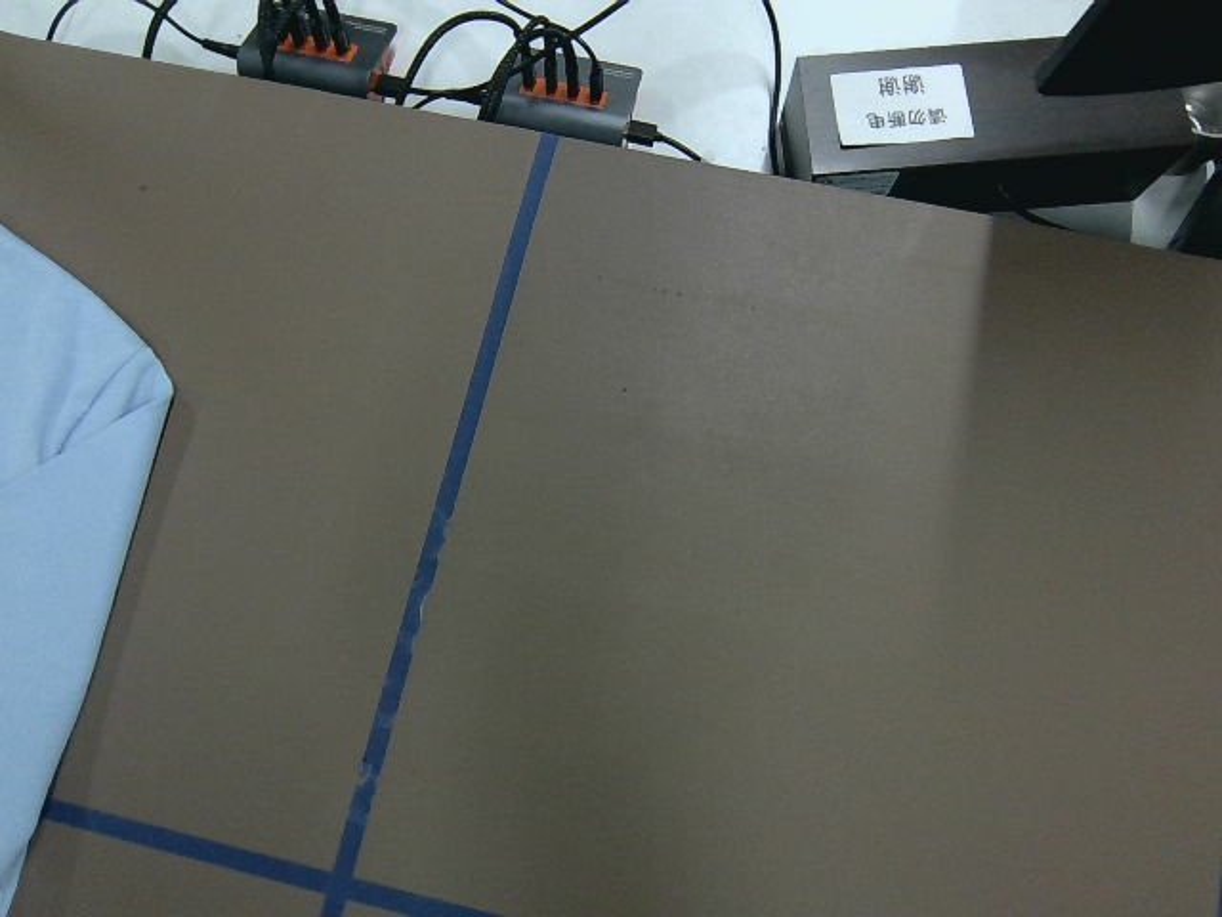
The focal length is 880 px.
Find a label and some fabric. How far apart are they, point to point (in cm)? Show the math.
Label: pixel (913, 104), depth ~ 53.0 cm
Fabric: pixel (86, 390), depth ~ 47.2 cm
Gap in the image plane ~ 49.4 cm
Depth gap = 53.0 - 47.2 = 5.8 cm
Straight-line distance = sqrt(gap in the image plane**2 + depth gap**2) = sqrt(49.4**2 + 5.8**2) = 49.7 cm
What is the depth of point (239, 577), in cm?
44.8
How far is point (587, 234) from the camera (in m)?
0.482
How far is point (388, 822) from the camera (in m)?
0.420
